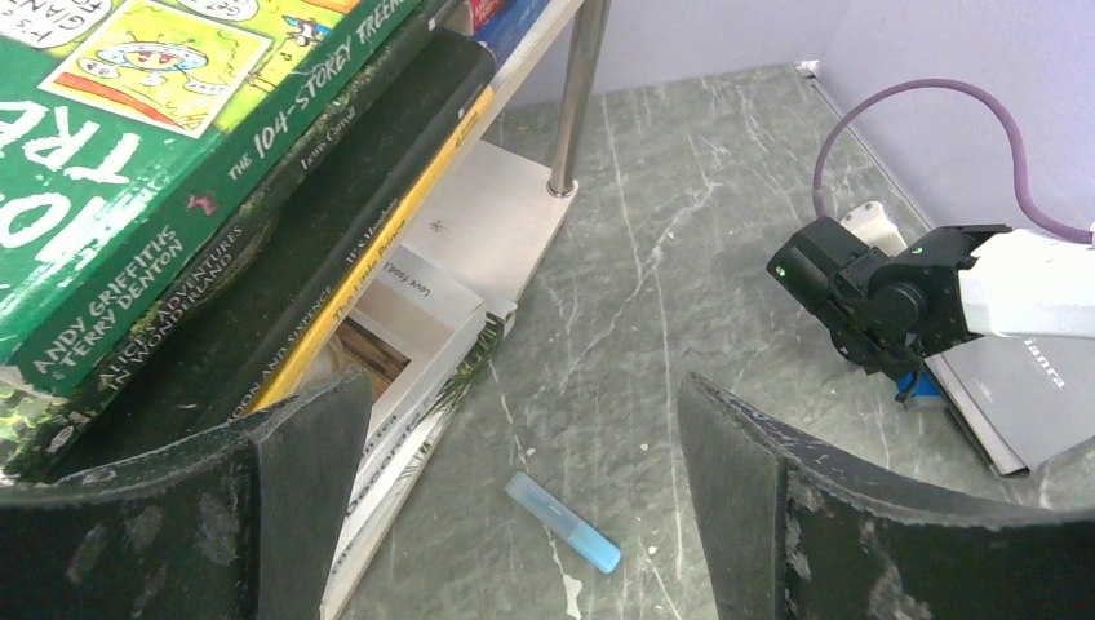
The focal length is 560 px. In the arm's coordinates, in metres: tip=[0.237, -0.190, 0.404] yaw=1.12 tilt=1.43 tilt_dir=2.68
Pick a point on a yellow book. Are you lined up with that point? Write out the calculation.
Yellow book: at (287, 377)
Where the gripper would land if it went straight down: (488, 562)
Offset right in the picture ≈ -0.077 m
Offset up in the picture ≈ 0.014 m
Picture right, in the arm's axes = (cos(yaw), sin(yaw)) = (cos(1.12), sin(1.12)) = (0.436, 0.900)
Picture up, in the arm's axes = (-sin(yaw), cos(yaw)) = (-0.900, 0.436)
Move = offset right · picture right + offset up · picture up = -0.077 · (0.436, 0.900) + 0.014 · (-0.900, 0.436) = (-0.046, -0.063) m
New position = tip + move = (0.237, -0.190) + (-0.046, -0.063) = (0.191, -0.253) m
Distance to move = √((-0.046)² + (-0.063)²) = 0.078 m
Lined up (within 0.02 m)? 0.078 ≥ 0.02, so no
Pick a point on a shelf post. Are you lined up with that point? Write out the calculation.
Shelf post: at (590, 45)
Where the gripper would land if it went straight down: (488, 562)
Offset right in the picture ≈ 0.052 m
Offset up in the picture ≈ 0.360 m
Picture right, in the arm's axes = (cos(yaw), sin(yaw)) = (cos(1.12), sin(1.12)) = (0.436, 0.900)
Picture up, in the arm's axes = (-sin(yaw), cos(yaw)) = (-0.900, 0.436)
Move = offset right · picture right + offset up · picture up = 0.052 · (0.436, 0.900) + 0.360 · (-0.900, 0.436) = (-0.301, 0.204) m
New position = tip + move = (0.237, -0.190) + (-0.301, 0.204) = (-0.064, 0.014) m
Distance to move = √((-0.301)² + 0.204²) = 0.364 m
Lined up (within 0.02 m)? 0.364 ≥ 0.02, so no
